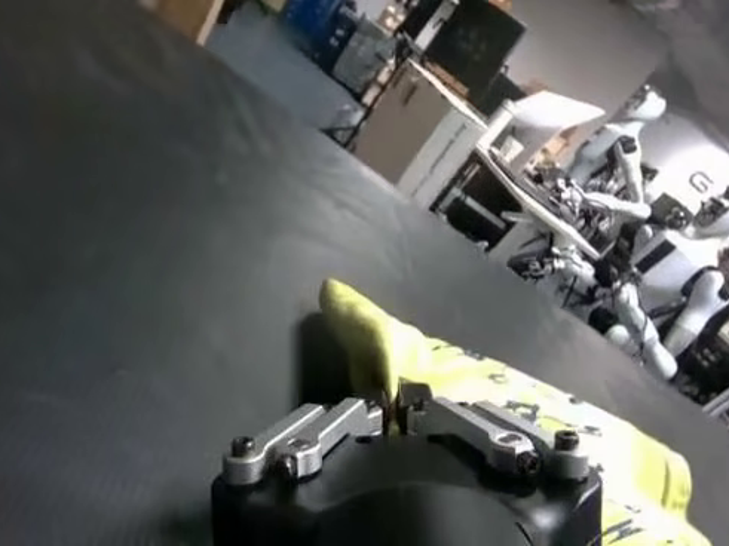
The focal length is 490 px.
Range to the spot at pixel (504, 153) in feet?
6.1 ft
Between the spot at pixel (504, 153) and the spot at pixel (178, 195), what's the distance in feet?
5.7 ft
The spot at pixel (250, 37) closer than 11 ft to the lens?
No
depth from camera for the spot at pixel (648, 307)
I need it in feet.
6.4 ft
